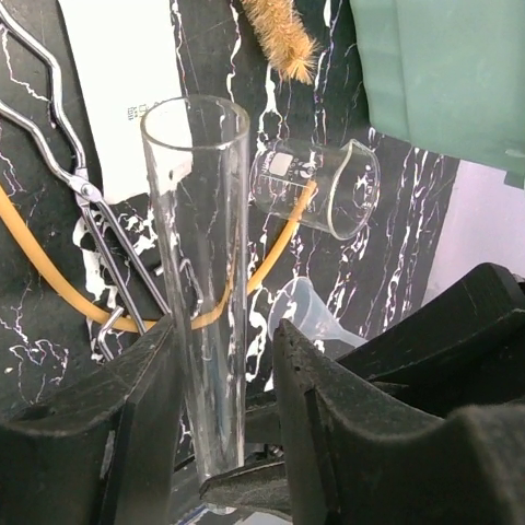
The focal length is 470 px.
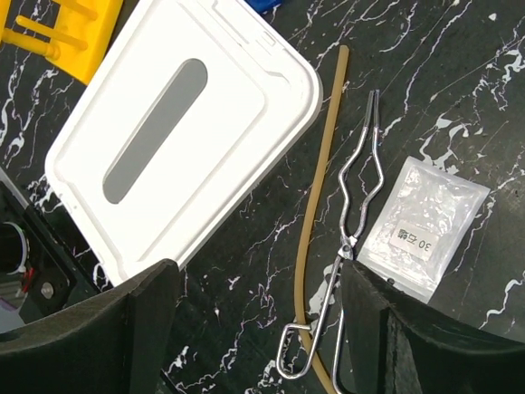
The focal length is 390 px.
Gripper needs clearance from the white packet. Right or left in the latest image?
left
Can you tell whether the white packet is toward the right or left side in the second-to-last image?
left
